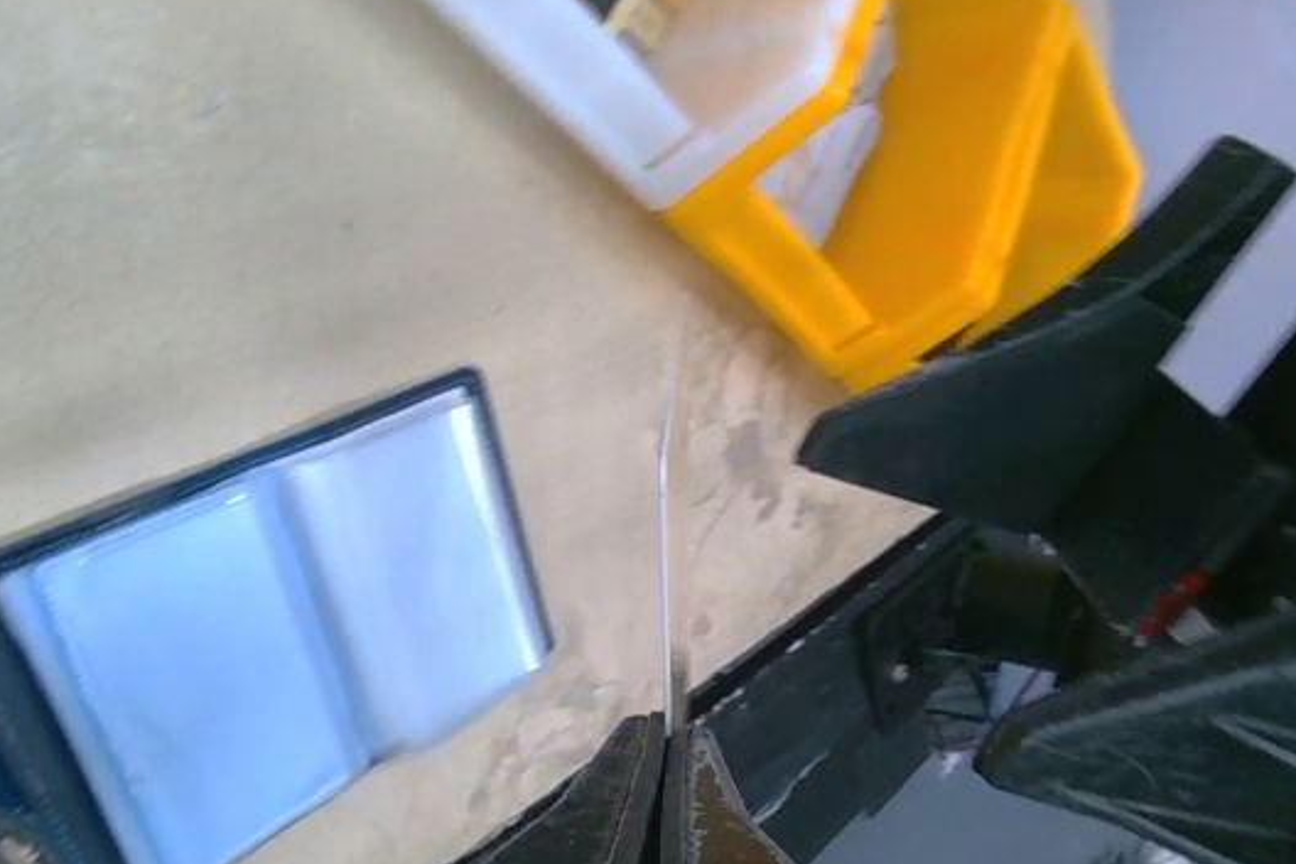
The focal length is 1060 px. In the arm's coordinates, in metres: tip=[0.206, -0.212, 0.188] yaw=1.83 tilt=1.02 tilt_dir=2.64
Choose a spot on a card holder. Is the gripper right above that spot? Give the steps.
Card holder: at (241, 636)
Where the gripper would land: (163, 580)
Error right in the image ≈ 0.019 m
Error up in the image ≈ -0.018 m
Image right, in the arm's axes = (cos(yaw), sin(yaw)) = (cos(1.83), sin(1.83)) = (-0.256, 0.967)
Image up, in the arm's axes = (-sin(yaw), cos(yaw)) = (-0.967, -0.256)
Move = error right × image right + error up × image up = 0.019 × (-0.256, 0.967) + (-0.018) × (-0.967, -0.256) = (0.013, 0.023) m
Target = tip + move = (0.206, -0.212) + (0.013, 0.023) = (0.219, -0.189) m
Length of the move = √(0.013² + 0.023²) = 0.026 m
Lined up (within 0.02 m)? 0.026 ≥ 0.02, so no
